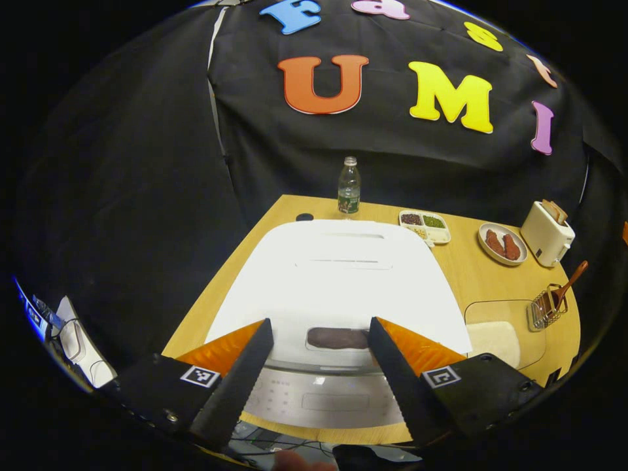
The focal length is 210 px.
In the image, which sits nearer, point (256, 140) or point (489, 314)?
point (489, 314)

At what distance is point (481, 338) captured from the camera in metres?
0.232

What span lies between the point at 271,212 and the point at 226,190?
1.000 feet

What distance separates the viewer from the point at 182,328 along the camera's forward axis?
0.319 m

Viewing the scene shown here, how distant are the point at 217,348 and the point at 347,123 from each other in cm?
72.1

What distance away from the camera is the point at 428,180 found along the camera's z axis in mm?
647

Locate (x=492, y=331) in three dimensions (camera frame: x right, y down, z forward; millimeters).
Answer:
(325, 203, 235)

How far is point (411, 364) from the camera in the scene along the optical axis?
8.1cm

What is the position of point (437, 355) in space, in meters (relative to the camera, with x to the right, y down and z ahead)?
(0.068, 0.077, 0.083)

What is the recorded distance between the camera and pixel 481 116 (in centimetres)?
42.7

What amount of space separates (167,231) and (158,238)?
0.046 meters

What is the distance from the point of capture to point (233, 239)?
35.23 inches

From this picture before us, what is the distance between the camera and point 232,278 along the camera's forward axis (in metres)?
0.430

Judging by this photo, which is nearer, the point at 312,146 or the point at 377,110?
the point at 377,110

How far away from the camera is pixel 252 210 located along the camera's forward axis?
88.9 cm

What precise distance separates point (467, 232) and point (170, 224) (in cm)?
96.4

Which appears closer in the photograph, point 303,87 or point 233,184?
point 303,87

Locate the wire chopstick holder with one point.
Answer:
(543, 309)

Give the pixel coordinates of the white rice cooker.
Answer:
(337, 274)
